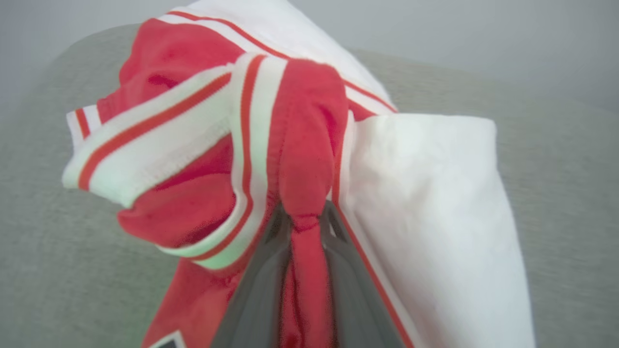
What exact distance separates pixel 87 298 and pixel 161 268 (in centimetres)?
3.9

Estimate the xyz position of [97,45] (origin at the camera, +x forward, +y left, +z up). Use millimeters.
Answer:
(198, 187, 123)

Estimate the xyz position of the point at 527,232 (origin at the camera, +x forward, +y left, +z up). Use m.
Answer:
(0.133, -0.127, -0.028)

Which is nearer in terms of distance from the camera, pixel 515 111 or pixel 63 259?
pixel 63 259

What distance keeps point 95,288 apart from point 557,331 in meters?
0.235

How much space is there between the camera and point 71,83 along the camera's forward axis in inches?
6.78

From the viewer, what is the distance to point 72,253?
0.391 feet

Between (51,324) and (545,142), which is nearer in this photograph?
(51,324)

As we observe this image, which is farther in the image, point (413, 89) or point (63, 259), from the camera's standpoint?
point (413, 89)

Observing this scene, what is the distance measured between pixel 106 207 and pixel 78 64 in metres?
0.148

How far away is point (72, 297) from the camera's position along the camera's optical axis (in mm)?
111

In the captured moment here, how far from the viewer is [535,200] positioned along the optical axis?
0.142 metres

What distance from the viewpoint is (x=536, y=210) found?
139mm

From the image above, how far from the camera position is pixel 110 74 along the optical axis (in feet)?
0.570

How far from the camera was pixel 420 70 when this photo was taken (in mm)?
194

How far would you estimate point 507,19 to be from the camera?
0.288 meters

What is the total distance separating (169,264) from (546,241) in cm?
20.9

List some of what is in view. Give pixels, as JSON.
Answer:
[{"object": "garment", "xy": [425, 202]}]
